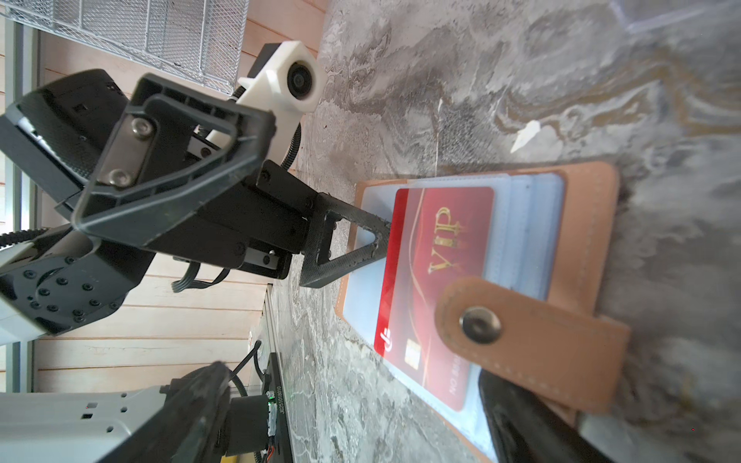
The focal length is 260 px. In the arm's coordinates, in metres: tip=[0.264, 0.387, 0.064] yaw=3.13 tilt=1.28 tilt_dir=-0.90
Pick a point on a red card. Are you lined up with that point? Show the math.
Red card: at (441, 220)
Going straight down, the gripper lands at: (439, 371)
Offset right in the picture ≈ 0.013 m
Offset up in the picture ≈ 0.059 m
Picture right, in the arm's axes = (cos(yaw), sin(yaw)) = (cos(3.13), sin(3.13)) = (-1.000, 0.012)
Picture up, in the arm's axes = (-sin(yaw), cos(yaw)) = (-0.012, -1.000)
Move = offset right × picture right + offset up × picture up = 0.013 × (-1.000, 0.012) + 0.059 × (-0.012, -1.000) = (-0.014, -0.059) m
Goal = tip + move = (0.264, 0.387) + (-0.014, -0.059) = (0.250, 0.328) m
Distance to move = √((-0.014)² + (-0.059)²) = 0.061 m
Lined up (within 0.02 m)? 0.061 ≥ 0.02, so no
